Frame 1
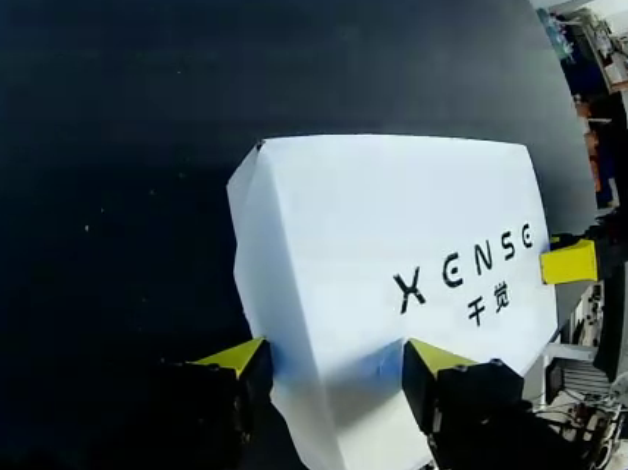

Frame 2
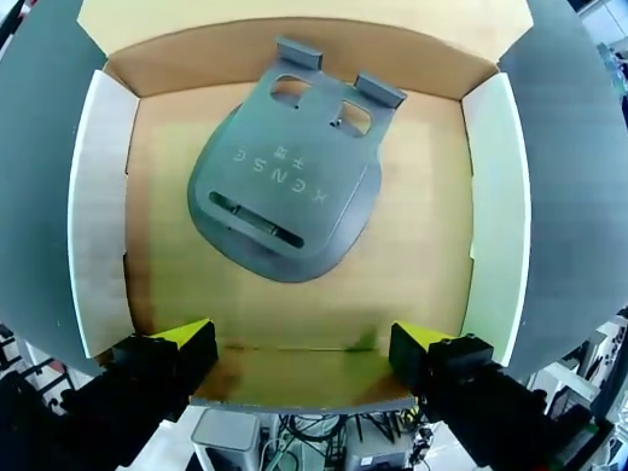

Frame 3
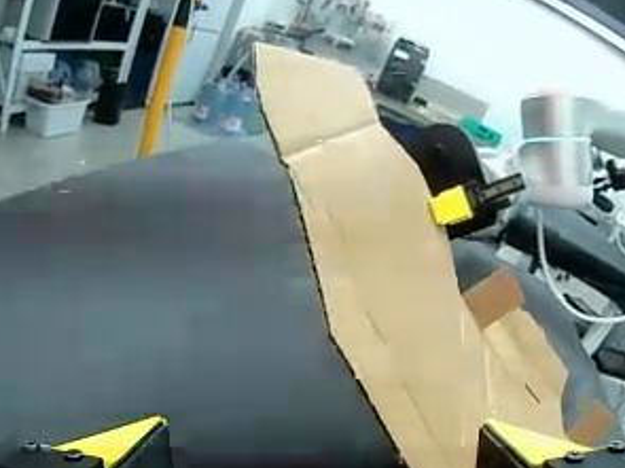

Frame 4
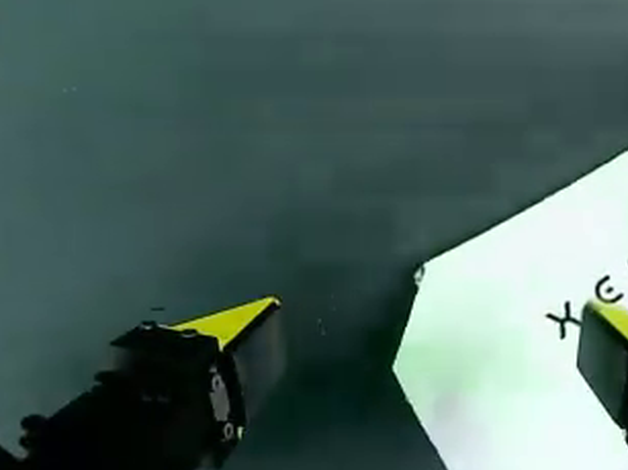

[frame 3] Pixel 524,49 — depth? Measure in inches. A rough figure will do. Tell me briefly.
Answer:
From the lens, pixel 524,49 is about 165 inches away.
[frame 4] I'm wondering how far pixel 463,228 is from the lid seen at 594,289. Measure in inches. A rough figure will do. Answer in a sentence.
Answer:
The distance of the lid seen at 594,289 from pixel 463,228 is about 3 inches.
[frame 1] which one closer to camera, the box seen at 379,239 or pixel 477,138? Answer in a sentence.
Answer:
Between the box seen at 379,239 and pixel 477,138, the one closer to the camera is the box seen at 379,239.
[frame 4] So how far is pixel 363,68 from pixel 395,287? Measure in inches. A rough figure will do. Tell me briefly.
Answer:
The distance from pixel 363,68 to pixel 395,287 is 6 inches.
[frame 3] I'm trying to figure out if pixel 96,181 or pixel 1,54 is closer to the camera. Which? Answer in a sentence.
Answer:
Comparing how far pixel 96,181 and pixel 1,54 are from the camera, the nearer is pixel 96,181.
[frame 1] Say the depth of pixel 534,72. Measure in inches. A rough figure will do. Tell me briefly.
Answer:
Pixel 534,72 sits 13 inches from the camera.
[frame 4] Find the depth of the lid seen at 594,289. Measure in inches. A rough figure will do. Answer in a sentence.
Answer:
The camera is separated from the lid seen at 594,289 by 8 inches.
